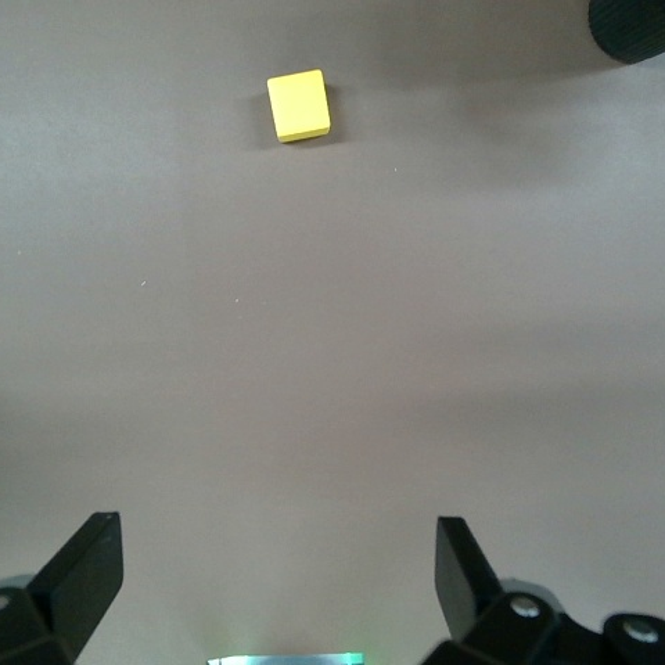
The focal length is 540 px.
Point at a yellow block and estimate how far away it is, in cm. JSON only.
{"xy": [298, 100], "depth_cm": 47.7}
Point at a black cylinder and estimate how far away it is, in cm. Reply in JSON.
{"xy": [635, 31], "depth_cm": 46.0}
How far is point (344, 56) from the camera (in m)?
0.515
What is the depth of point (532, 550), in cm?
63.8
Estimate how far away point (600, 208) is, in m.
0.550
